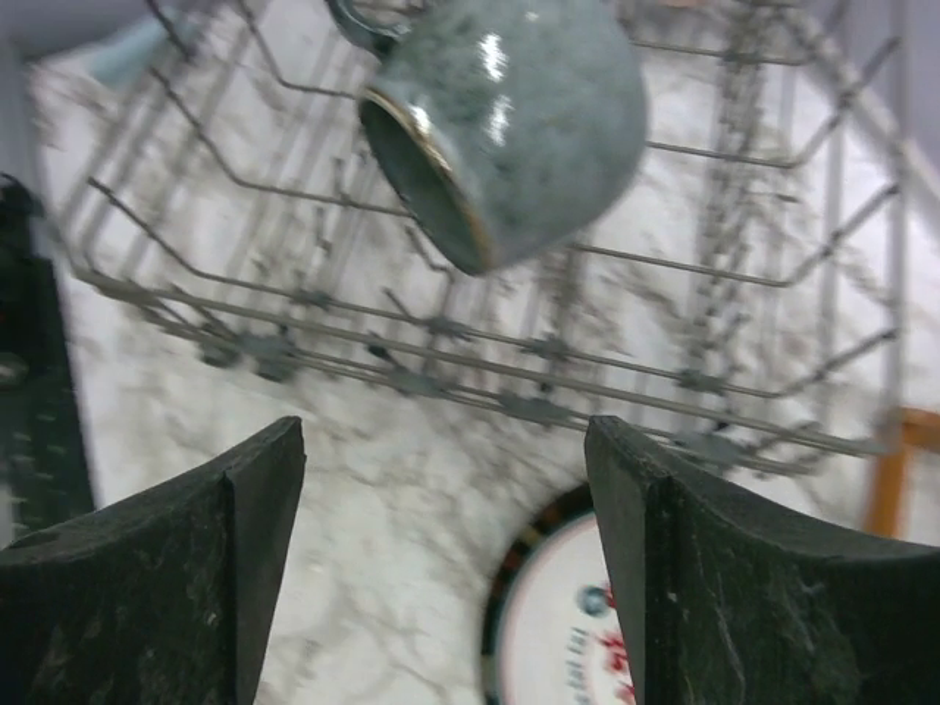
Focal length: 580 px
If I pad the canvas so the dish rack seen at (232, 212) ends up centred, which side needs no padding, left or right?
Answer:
right
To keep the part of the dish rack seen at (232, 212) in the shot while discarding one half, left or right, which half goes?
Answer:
right
